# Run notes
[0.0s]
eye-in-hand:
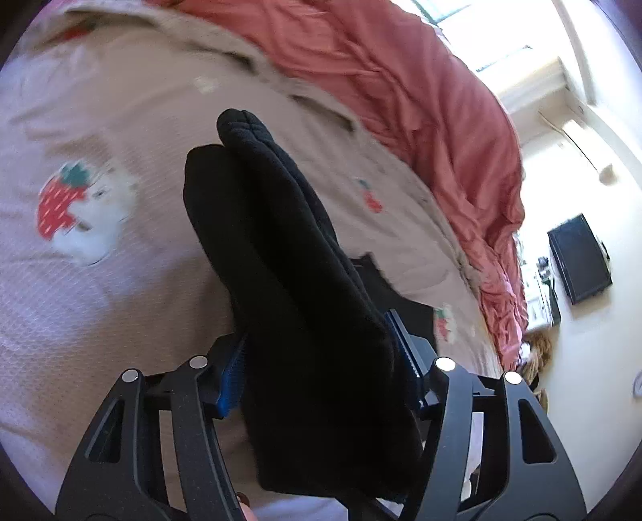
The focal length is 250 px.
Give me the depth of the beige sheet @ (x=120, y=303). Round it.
12 cm.
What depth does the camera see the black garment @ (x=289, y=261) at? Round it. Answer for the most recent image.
10 cm.
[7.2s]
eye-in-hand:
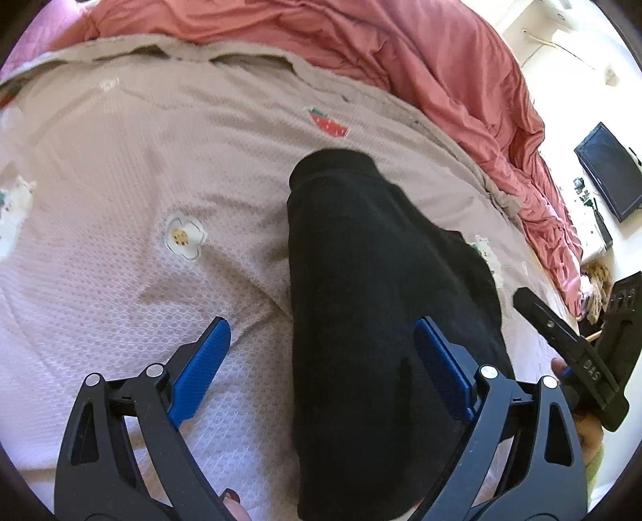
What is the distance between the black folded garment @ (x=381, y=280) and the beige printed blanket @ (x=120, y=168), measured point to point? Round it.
21 cm.
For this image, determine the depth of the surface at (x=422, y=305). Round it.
13 cm.
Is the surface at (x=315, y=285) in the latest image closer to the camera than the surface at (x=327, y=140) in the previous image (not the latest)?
Yep.
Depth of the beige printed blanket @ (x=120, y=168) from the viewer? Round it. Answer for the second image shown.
14 cm.
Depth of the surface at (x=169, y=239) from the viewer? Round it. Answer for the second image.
14 cm.
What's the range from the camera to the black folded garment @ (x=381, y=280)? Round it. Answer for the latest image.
13 cm.
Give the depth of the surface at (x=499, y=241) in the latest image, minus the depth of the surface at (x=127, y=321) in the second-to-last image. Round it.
24 cm.
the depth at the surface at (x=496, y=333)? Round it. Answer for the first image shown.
76 cm.
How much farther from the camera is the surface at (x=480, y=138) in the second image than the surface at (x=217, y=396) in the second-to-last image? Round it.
38 cm.
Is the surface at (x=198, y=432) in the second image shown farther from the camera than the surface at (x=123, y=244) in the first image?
Nope.
